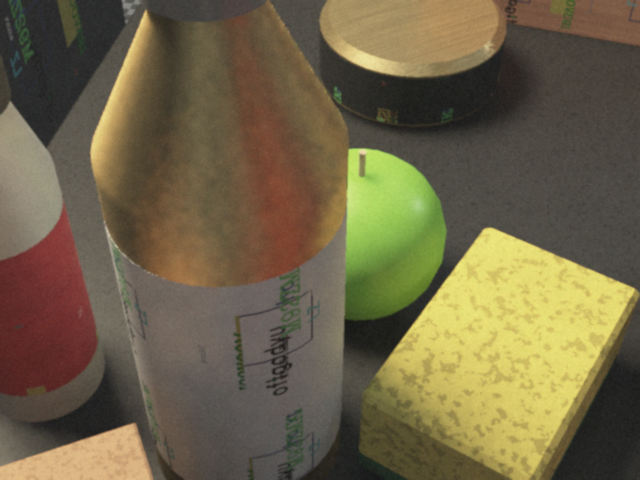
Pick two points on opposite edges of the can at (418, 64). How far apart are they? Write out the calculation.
Real size ≈ 8.2 cm
Endpoints: (319, 64), (500, 64)
Apparent size = 500 − 319 = 181 px
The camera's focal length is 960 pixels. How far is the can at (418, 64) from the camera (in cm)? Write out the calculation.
Distance from the camera = focal length × real size / apparent size = 960 × 8.2 / 181 = 43.5 cm
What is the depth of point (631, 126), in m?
0.43
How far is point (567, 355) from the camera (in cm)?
29.6
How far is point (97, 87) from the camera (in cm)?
45.5
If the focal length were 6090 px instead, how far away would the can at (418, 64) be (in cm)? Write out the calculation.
Distance from the camera = focal length × real size / apparent size = 6090 × 8.2 / 181 = 275.9 cm
